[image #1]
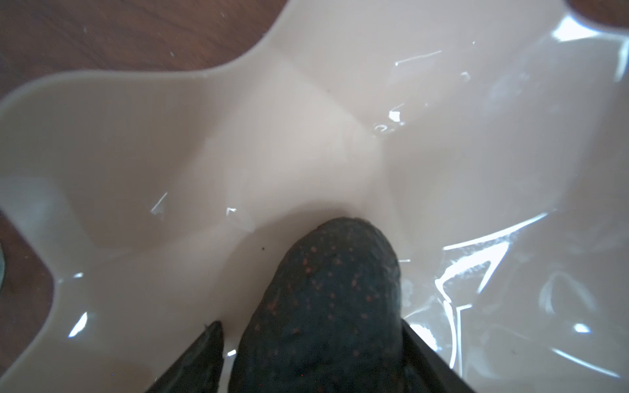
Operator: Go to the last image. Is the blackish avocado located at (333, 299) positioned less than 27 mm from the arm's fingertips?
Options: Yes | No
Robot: No
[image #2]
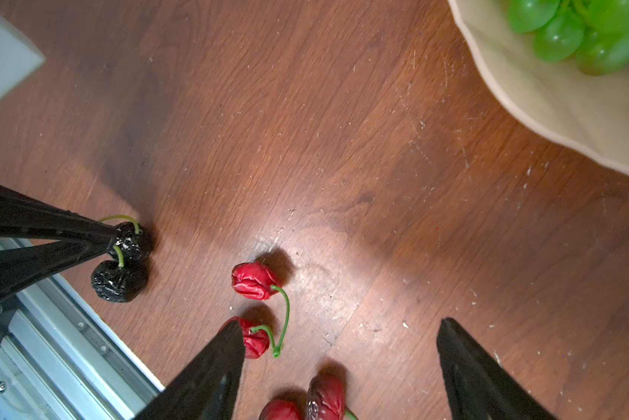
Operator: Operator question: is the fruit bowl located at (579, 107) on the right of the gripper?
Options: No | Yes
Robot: Yes
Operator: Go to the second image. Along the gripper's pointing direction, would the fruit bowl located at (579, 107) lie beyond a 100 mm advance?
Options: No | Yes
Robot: No
